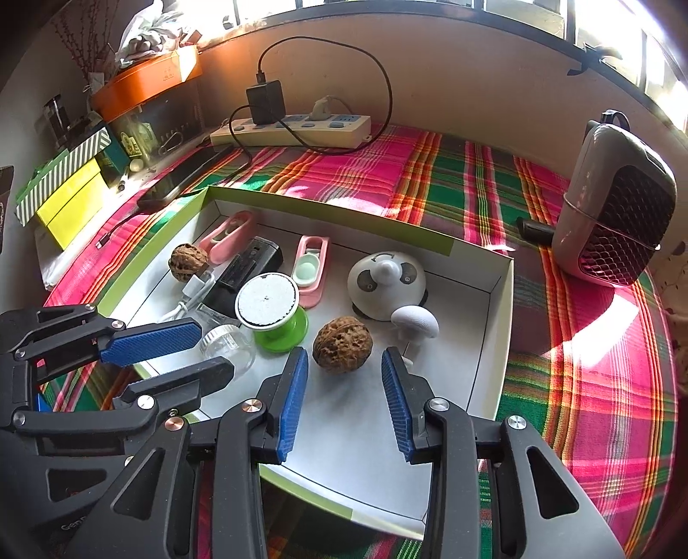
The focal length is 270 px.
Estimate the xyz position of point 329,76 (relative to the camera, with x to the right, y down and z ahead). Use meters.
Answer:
(-0.021, -0.344, 0.328)

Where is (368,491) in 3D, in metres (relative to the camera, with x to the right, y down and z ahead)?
(0.012, 0.096, 0.097)

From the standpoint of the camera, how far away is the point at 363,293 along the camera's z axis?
5.77 inches

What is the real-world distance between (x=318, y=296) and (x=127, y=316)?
0.507 ft

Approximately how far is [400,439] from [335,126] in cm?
33.2

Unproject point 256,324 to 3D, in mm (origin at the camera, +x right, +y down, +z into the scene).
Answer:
(-41, 17, 120)

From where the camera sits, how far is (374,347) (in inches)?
5.60

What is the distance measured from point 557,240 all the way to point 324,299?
0.189 m

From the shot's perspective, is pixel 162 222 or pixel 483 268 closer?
pixel 483 268

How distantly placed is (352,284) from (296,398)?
7.9cm

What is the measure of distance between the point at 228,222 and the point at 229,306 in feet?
0.268

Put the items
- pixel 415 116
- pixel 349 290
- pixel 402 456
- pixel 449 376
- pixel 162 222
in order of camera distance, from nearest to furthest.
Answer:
pixel 402 456 → pixel 449 376 → pixel 349 290 → pixel 162 222 → pixel 415 116

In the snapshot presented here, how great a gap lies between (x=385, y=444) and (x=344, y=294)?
0.299 feet

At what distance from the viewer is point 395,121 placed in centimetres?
35.3

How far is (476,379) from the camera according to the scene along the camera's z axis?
0.125m

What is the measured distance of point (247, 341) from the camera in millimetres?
134

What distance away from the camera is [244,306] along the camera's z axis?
0.412 feet

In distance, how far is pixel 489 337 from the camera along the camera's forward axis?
130 mm

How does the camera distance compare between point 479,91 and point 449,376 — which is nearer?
point 449,376

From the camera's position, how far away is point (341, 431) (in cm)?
11.6

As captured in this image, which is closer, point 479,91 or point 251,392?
point 251,392

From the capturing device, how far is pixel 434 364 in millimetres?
133

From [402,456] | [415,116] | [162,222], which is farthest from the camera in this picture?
[415,116]
